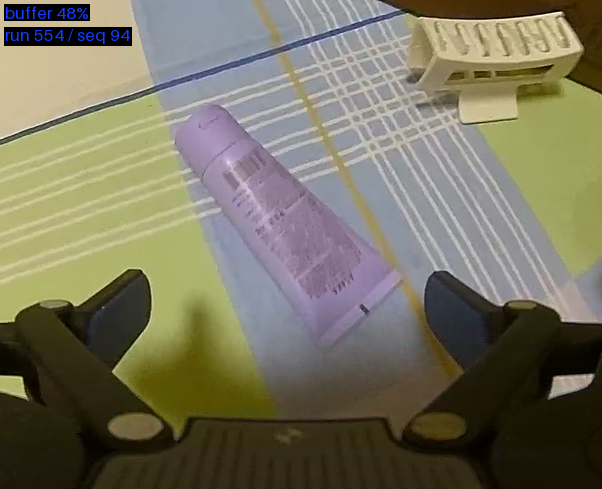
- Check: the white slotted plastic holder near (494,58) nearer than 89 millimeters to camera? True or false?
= false
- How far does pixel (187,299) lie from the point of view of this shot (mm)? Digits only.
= 217
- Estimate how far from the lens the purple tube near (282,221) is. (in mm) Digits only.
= 211
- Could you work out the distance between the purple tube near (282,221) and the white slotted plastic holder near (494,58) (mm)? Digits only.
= 123
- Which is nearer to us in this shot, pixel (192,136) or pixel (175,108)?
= pixel (192,136)
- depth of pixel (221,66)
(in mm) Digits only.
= 257
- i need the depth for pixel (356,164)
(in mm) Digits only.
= 243
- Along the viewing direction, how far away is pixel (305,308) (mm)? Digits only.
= 214
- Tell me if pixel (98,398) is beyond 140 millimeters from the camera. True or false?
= false
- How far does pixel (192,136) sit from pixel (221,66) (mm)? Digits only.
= 63
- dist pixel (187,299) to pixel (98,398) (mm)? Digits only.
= 147
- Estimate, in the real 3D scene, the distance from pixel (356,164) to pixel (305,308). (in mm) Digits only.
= 74
